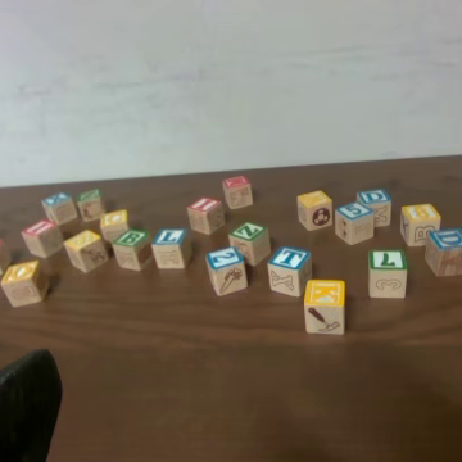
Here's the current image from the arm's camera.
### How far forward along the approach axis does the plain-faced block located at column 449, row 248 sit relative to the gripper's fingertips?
24.4 centimeters

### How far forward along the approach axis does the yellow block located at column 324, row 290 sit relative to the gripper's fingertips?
20.3 centimeters

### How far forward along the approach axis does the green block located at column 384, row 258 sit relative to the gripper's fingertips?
23.7 centimeters

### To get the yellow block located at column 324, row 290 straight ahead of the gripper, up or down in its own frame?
down

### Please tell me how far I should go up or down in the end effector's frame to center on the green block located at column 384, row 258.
down: 9.7 centimeters

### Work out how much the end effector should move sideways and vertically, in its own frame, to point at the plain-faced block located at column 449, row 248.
right: 16.1 centimeters, down: 9.0 centimeters

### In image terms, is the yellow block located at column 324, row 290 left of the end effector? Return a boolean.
false

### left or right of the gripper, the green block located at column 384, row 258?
right

